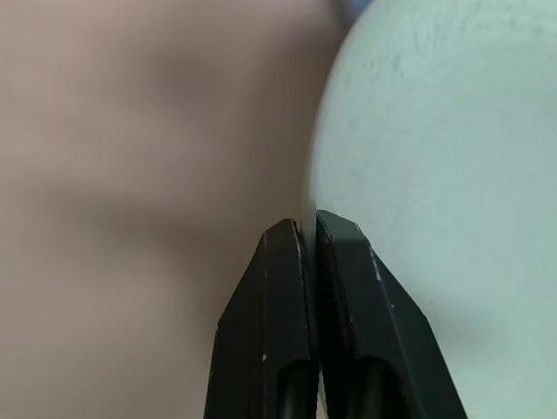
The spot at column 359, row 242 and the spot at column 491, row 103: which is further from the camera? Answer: the spot at column 491, row 103
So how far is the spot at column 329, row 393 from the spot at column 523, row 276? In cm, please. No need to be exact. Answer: about 9 cm
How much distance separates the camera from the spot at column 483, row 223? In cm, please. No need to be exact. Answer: about 13 cm
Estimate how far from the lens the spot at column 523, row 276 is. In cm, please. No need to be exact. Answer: about 13 cm
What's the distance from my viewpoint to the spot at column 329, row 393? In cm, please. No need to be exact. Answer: about 7 cm
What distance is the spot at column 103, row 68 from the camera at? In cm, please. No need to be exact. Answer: about 14 cm
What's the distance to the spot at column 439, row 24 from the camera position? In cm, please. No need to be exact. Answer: about 13 cm
